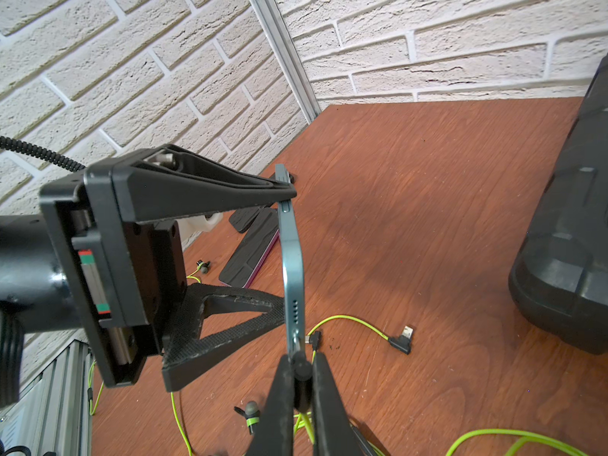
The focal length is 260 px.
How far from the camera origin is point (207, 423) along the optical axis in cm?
27.4

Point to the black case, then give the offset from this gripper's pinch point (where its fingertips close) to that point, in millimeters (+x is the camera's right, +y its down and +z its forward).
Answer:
[603, 197], offset (185, -67, 62)

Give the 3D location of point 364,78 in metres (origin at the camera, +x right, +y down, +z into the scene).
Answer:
(0.126, -0.290, 0.524)

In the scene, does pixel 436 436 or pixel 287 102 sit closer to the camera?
pixel 436 436

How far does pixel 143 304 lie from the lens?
0.12 metres

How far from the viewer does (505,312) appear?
0.21 meters

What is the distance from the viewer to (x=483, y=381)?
0.19m

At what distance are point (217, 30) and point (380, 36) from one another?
0.33 m

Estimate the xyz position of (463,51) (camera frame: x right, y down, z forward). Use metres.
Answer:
(0.233, -0.241, 0.368)

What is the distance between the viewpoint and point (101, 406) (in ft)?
1.21

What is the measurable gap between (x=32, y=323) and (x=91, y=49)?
49.3 cm

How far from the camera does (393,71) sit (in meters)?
0.47

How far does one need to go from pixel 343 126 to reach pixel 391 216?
0.943 ft

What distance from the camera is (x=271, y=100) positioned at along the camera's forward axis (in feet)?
2.08

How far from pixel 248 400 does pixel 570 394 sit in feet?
0.85

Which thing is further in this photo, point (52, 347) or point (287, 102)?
point (287, 102)

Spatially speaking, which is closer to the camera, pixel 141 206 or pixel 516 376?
pixel 141 206

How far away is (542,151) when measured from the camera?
28.6 centimetres
